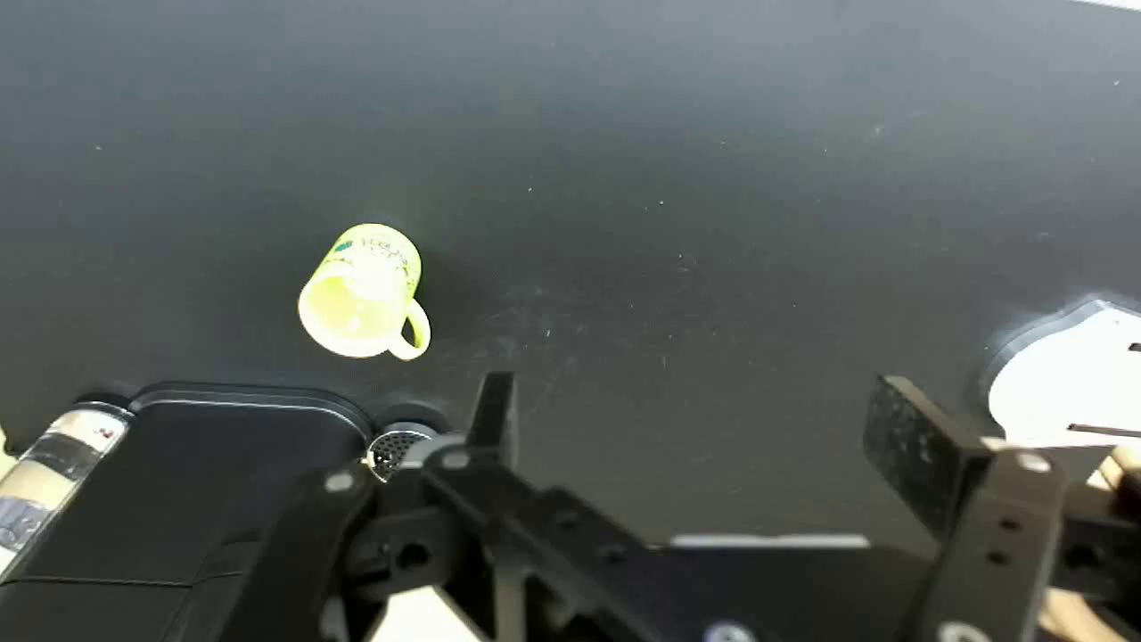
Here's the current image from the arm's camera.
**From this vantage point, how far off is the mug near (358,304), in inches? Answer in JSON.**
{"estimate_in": 24.3}

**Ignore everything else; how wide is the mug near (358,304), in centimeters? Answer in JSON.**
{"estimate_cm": 9.2}

